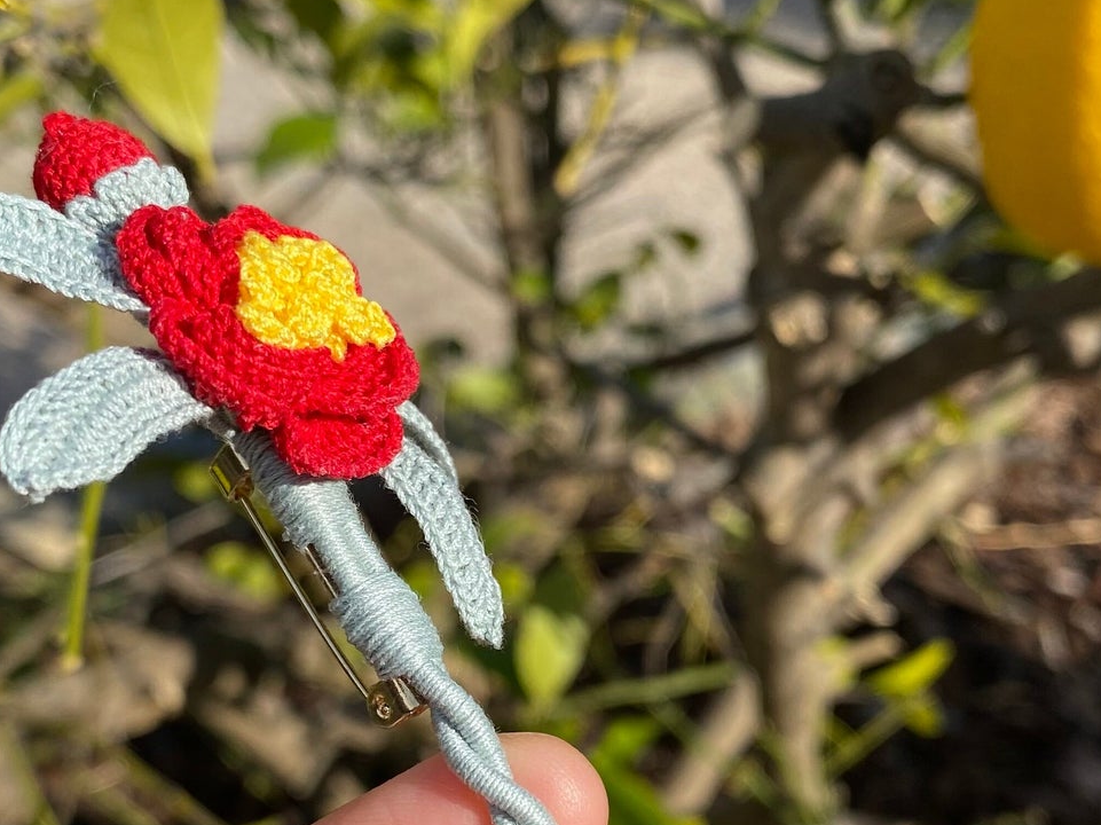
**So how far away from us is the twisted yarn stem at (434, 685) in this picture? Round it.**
15 cm.

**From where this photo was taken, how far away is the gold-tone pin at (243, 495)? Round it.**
15 cm.

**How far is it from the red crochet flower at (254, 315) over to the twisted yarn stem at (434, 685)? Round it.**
3 cm.

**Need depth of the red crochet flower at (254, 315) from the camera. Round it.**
14 cm.

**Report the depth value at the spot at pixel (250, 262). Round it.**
14 cm.

